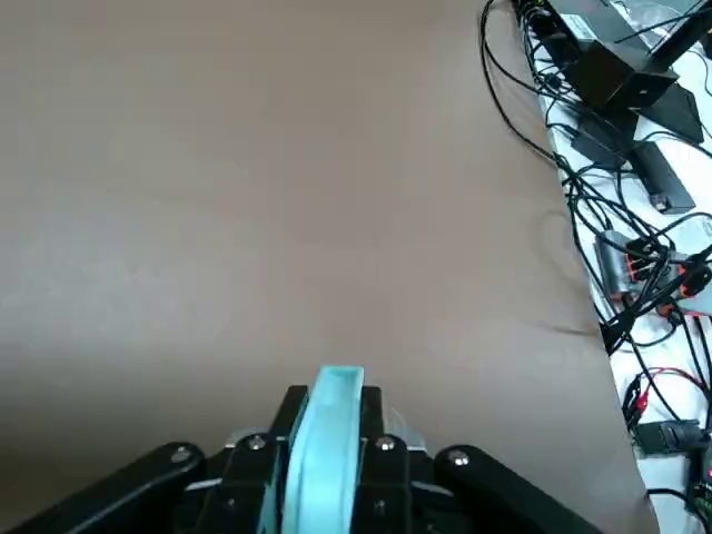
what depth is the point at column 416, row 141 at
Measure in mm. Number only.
577
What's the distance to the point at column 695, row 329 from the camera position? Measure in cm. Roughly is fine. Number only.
57
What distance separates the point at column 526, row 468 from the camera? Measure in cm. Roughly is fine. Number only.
41
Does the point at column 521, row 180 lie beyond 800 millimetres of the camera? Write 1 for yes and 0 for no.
0
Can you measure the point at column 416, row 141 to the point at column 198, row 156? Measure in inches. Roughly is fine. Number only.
11
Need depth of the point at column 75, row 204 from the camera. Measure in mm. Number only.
394
